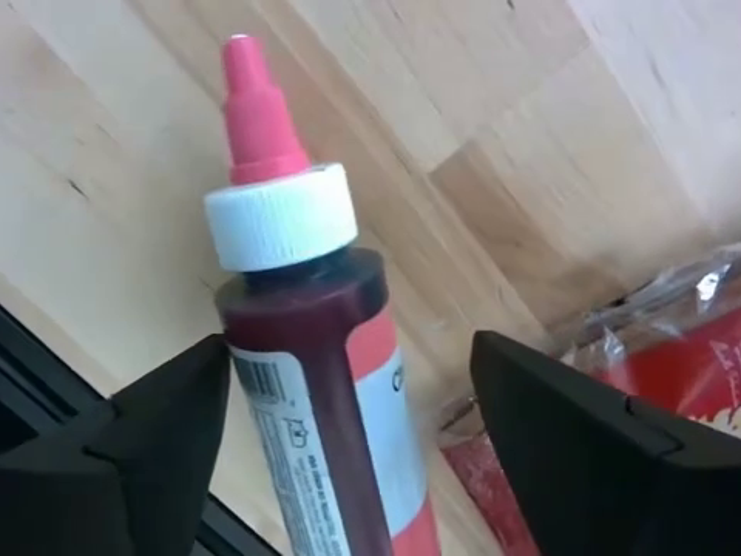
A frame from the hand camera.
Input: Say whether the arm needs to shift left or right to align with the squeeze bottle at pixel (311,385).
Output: Left.
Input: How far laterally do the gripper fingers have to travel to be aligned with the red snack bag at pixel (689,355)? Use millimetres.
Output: 75 millimeters to the right.
